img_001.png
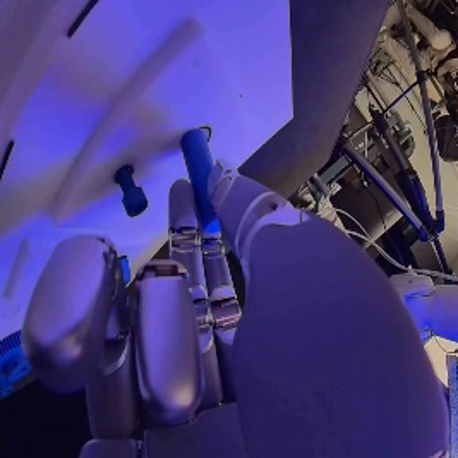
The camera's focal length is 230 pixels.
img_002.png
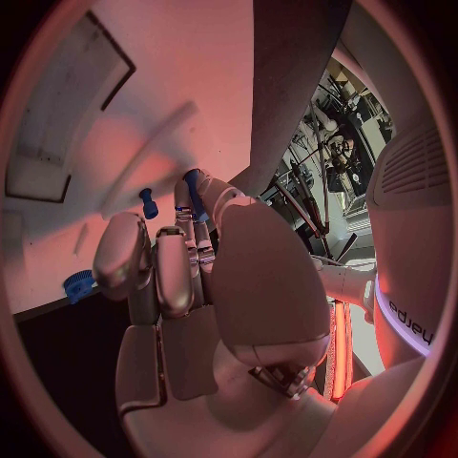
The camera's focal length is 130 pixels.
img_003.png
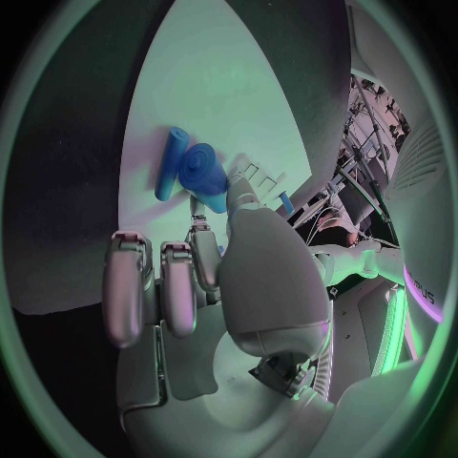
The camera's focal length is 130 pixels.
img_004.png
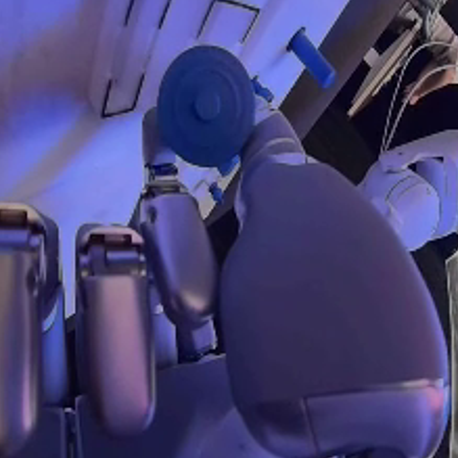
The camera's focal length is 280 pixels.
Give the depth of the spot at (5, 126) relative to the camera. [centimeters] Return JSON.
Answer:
{"estimate_cm": 8.5}
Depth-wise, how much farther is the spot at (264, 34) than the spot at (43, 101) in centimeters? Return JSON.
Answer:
{"estimate_cm": 9.1}
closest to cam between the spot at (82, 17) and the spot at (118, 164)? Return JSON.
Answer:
{"estimate": "spot at (82, 17)"}
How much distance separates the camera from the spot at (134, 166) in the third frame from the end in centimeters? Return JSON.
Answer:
{"estimate_cm": 7.7}
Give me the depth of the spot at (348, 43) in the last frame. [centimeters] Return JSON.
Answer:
{"estimate_cm": 37.7}
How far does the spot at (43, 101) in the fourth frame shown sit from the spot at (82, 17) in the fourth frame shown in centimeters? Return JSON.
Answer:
{"estimate_cm": 3.2}
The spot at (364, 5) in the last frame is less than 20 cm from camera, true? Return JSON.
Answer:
{"estimate": false}
